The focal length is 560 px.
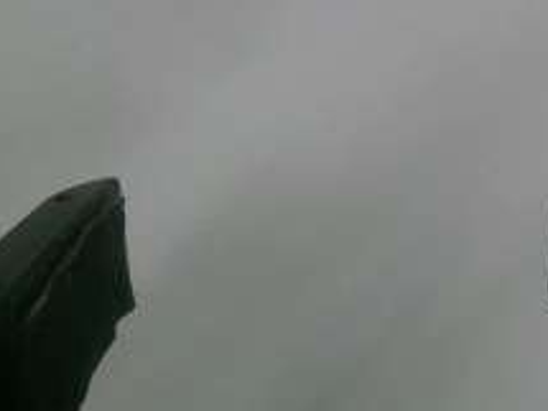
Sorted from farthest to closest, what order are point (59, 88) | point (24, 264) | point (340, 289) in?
point (340, 289) > point (59, 88) > point (24, 264)

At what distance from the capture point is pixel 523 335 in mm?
224

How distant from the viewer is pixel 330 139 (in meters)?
0.20

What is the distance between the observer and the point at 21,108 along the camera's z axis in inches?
6.83

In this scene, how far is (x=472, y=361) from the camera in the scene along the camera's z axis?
0.713 ft

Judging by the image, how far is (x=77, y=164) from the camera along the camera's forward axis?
17.8 centimetres

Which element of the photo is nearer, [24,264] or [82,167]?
[24,264]

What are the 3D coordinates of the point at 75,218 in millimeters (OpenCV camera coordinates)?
(-30, 2, 83)

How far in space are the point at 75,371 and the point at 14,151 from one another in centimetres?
11.4

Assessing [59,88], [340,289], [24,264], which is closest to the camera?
[24,264]

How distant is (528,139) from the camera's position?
8.93 inches

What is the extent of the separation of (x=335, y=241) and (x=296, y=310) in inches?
1.11

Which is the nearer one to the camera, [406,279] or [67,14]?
[67,14]

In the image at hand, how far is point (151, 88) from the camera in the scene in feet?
0.60

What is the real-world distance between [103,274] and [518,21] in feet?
0.69

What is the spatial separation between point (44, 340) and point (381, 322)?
154 millimetres

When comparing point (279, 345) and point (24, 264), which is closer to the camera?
point (24, 264)

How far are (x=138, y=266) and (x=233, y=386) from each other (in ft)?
0.17

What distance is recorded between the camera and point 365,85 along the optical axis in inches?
8.13

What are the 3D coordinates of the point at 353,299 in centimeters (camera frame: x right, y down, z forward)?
(2.9, 3.4, 20.4)

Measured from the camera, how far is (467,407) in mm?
217

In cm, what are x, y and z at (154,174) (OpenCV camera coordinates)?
(-4.0, -1.0, 18.5)
